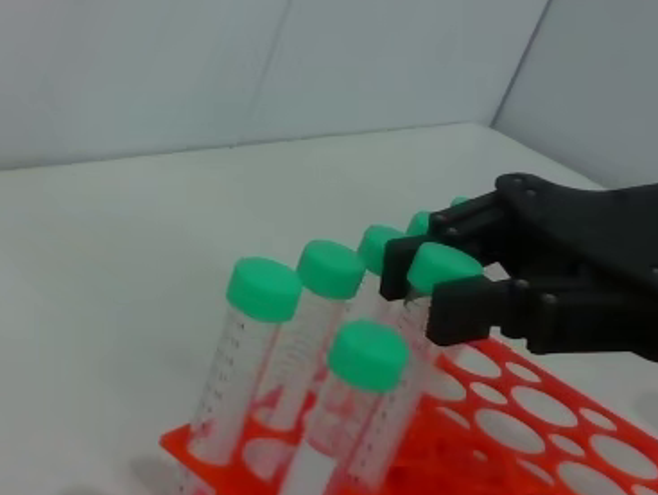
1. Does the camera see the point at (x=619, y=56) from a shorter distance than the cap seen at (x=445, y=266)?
no
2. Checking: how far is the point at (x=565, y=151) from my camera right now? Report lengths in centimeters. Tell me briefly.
Along the camera's viewing axis, the point at (x=565, y=151) is 104.0 centimetres out.
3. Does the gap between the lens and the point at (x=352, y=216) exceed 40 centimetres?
yes
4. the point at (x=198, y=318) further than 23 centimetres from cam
yes
